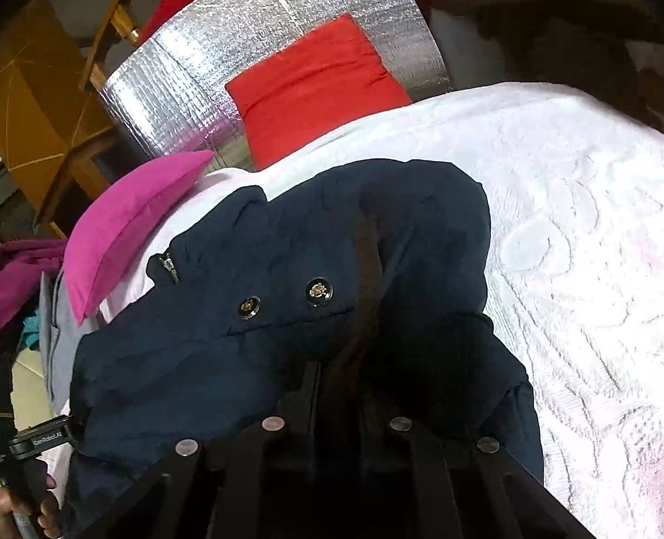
The spot at (366, 85) sits 54.8 centimeters from the camera.
In camera coordinates, the spot at (258, 114) has a depth of 63.5 centimeters.
Of the spot at (193, 218) and the spot at (333, 90), the lower depth value goes to the spot at (193, 218).
The camera depth at the spot at (158, 178) is 41.9 centimeters.
Taking depth into account, the spot at (261, 126) and the spot at (366, 85) are 27.1 centimeters apart.
The camera sees the spot at (571, 224) at a depth of 13.5 centimeters.
